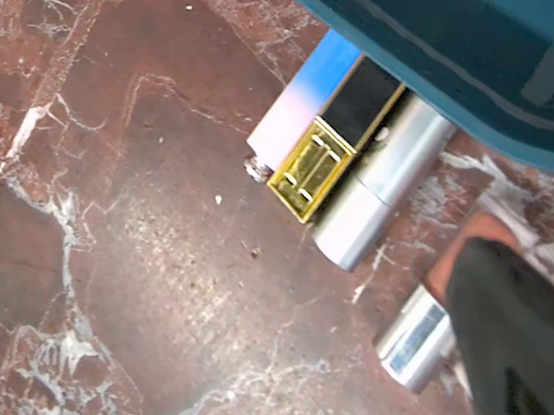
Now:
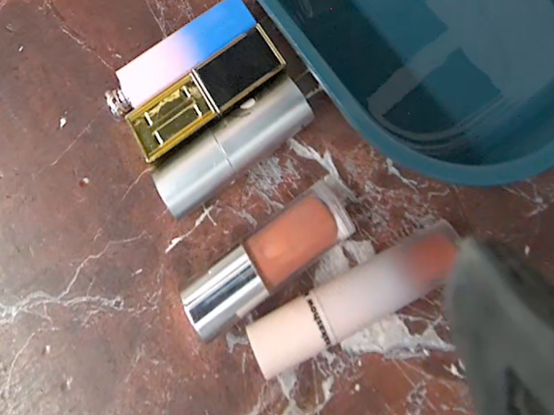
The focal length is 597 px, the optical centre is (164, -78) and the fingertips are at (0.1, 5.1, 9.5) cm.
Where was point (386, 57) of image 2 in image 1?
[523, 38]
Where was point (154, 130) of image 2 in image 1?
[299, 188]
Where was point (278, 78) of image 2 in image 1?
[404, 98]
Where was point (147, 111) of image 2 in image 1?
[287, 170]
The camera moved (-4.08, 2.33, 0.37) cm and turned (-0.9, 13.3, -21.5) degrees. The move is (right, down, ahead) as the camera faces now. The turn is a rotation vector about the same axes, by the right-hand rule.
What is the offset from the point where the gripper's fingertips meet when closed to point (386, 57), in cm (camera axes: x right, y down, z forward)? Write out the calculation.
Same point in image 1: (523, 38)
Lens distortion: small
With the camera's turn undone = (523, 38) rotated by (0.9, -13.3, 21.5) degrees = (300, 106)
Shift in x = 300 - 386 = -86 px
Pixels from centre = 300 - 164 = 136 px
Depth = (focal length · move right - pixels from centre · move ahead) / shift = (597 · (-4.08) - 136 · 0.37) / (-86) = (-2435.76 - 50.32) / (-86) = -2486.08 / (-86) = 28.9 cm
Right of the camera ≈ 10.8 cm
Down from the camera ≈ 6.1 cm
Offset = (right, down, depth) - fingertips = (10.8, 6.1, 28.9) - (0.1, 5.1, 9.5) = (10.7, 1.0, 19.4) cm
Between the fingers? no
